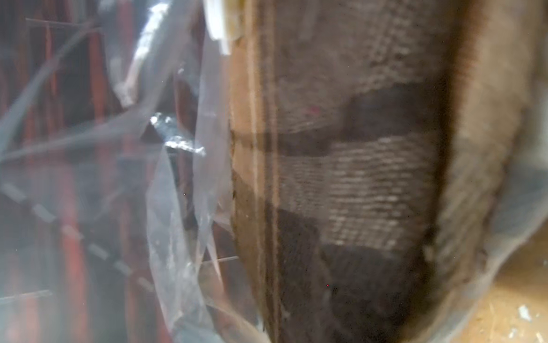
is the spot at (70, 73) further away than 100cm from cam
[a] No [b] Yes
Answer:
[a]
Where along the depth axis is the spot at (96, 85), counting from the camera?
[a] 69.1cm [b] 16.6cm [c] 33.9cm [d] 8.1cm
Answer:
[a]
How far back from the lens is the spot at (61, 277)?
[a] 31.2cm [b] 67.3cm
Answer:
[b]
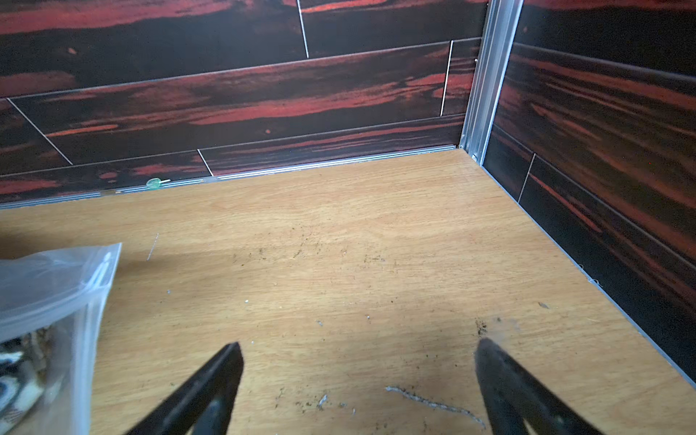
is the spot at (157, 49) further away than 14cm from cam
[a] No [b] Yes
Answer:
[b]
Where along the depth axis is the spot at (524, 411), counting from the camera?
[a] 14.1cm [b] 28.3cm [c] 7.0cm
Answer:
[c]
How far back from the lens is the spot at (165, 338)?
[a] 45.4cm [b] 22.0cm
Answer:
[b]
